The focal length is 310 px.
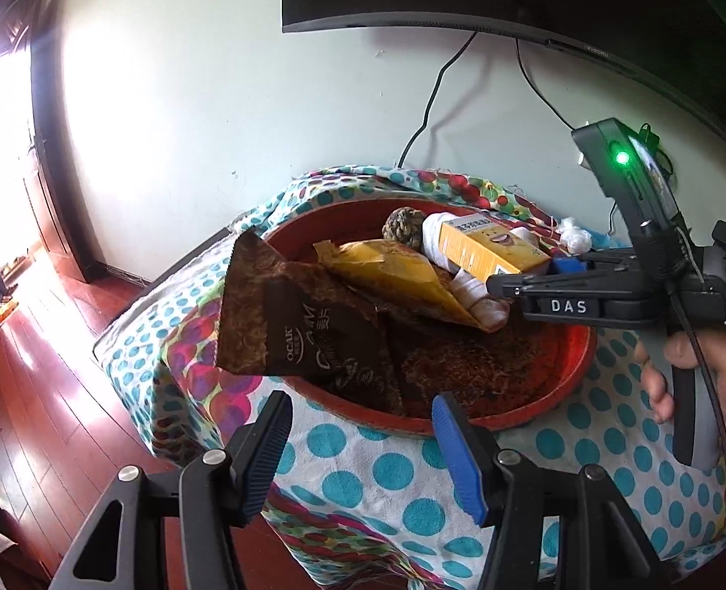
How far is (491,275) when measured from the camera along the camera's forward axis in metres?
0.221

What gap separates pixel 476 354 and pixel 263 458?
201 mm

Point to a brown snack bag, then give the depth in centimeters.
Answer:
(306, 329), 17.7 centimeters

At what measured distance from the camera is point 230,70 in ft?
1.706

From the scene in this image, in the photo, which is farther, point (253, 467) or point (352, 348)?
point (352, 348)

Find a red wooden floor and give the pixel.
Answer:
(34,409)

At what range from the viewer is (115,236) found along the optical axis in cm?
111.1

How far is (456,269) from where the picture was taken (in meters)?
0.287

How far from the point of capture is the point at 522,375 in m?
0.218

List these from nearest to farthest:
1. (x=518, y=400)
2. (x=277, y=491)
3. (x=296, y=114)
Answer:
(x=277, y=491), (x=518, y=400), (x=296, y=114)

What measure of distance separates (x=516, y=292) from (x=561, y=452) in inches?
4.71

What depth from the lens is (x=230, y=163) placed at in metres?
0.674

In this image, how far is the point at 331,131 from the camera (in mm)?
552

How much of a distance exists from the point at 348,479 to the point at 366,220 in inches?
12.29

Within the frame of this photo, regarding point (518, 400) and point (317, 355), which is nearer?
point (317, 355)

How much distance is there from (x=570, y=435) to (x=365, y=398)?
156 mm

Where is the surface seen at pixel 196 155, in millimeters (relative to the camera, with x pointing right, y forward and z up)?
(-450, 693, 387)

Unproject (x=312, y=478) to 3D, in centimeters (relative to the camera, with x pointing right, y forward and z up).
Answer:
(-3.1, 16.2, -11.1)

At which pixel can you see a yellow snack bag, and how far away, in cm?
[401,273], 22.6 cm

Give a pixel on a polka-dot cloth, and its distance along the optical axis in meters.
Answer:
(386,475), 0.162 meters

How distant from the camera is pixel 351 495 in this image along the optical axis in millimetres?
153
